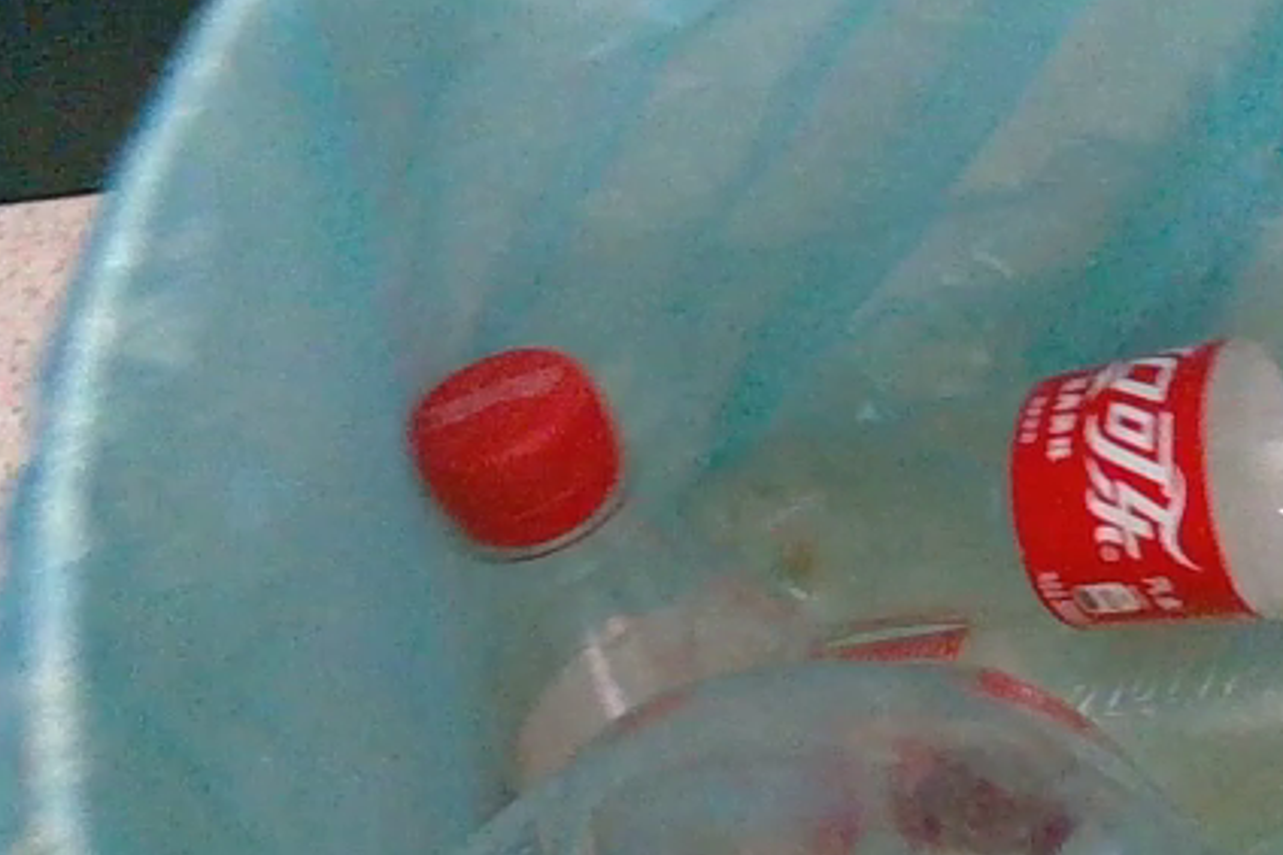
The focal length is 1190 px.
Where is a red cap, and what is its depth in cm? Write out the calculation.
Location: (514, 441)
Opposite edges: (442, 500), (598, 396)
Size in pixels = √((598 - 442)² + (500 - 396)²) = 187 px
Actual size ≈ 2.8 cm
Distance = focal length × actual size / size in pixels = 1190 × 2.8 / 187 = 17.8 cm
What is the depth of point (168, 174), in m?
0.114
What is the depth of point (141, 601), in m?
0.110
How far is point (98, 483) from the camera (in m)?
0.107
